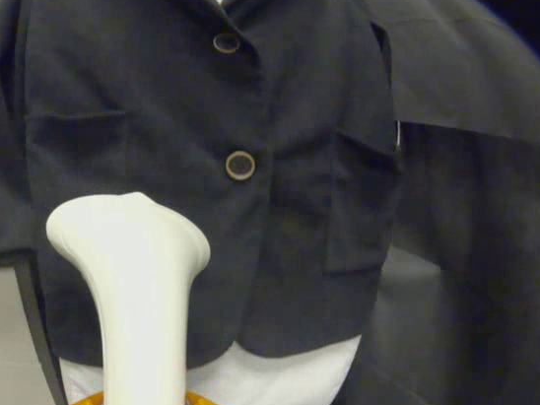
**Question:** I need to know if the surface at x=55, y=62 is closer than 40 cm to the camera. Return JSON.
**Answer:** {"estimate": true}

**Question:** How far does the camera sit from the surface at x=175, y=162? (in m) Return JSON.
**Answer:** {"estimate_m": 0.227}

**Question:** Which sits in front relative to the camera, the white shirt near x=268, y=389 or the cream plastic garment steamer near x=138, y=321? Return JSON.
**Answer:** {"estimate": "cream plastic garment steamer"}

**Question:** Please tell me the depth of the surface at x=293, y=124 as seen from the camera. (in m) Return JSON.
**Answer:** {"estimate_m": 0.266}

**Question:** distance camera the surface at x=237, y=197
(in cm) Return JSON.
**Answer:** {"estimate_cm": 24.6}

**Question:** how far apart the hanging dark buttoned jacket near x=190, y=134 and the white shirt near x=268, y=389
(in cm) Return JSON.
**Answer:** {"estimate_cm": 28.9}

